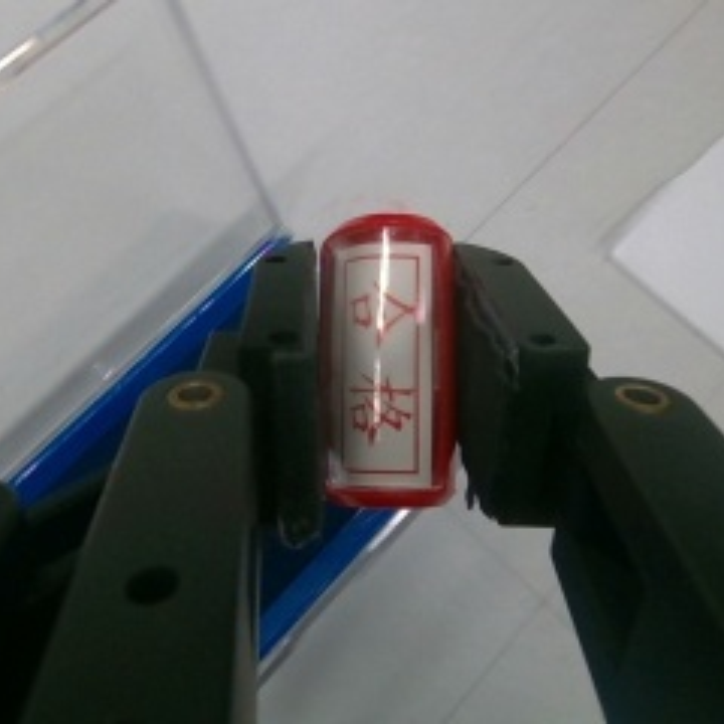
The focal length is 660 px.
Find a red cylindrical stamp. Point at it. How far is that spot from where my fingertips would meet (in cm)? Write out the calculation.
Where the fingertips would meet: pixel (367, 333), depth ≈ 10.8 cm
Red cylindrical stamp: pixel (387, 248), depth ≈ 10.0 cm
Forward = object depth - fingertip depth = 10.0 - 10.8 = -0.8 cm
Right of the fingertips ≈ 0.3 cm
Down from the fingertips ≈ -1.3 cm
Distance = √(forward² + right² + down²) = √((-0.8)² + 0.3² + (-1.3)²) = 1.6 cm
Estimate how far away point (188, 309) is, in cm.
20.8
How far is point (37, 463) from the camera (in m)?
0.178
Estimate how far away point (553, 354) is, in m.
0.081
